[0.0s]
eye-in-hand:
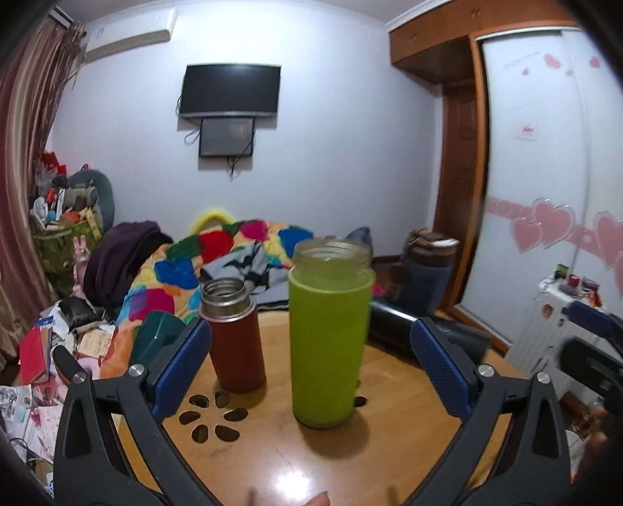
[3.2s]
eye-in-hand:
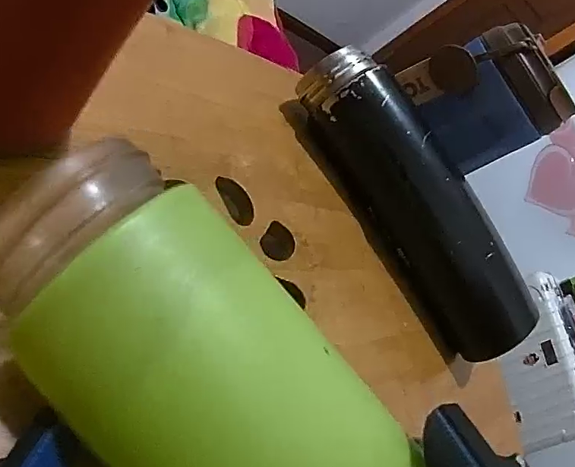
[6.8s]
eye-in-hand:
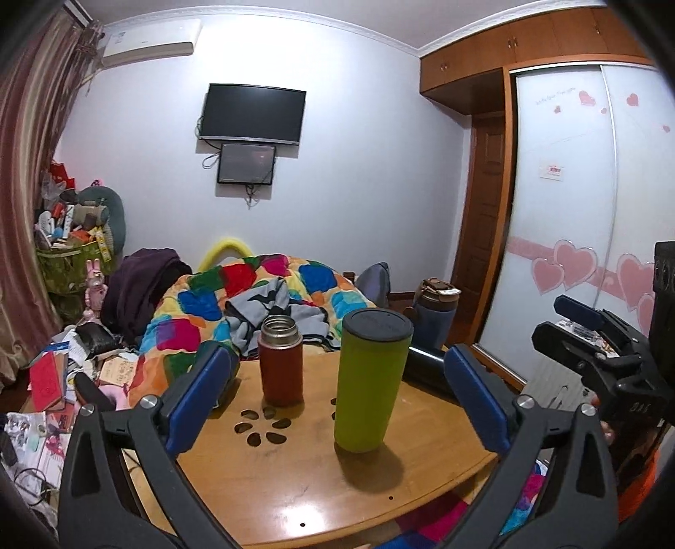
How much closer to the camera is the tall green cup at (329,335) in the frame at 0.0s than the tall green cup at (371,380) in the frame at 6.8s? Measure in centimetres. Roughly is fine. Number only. 6
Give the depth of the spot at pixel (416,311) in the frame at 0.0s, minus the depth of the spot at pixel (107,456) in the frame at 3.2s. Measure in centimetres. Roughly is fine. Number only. 22
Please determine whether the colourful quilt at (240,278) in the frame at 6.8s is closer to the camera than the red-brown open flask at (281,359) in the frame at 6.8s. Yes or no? No
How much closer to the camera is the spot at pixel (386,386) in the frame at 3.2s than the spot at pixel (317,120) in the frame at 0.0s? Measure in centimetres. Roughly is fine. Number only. 151
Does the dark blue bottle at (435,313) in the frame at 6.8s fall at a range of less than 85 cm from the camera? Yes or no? Yes
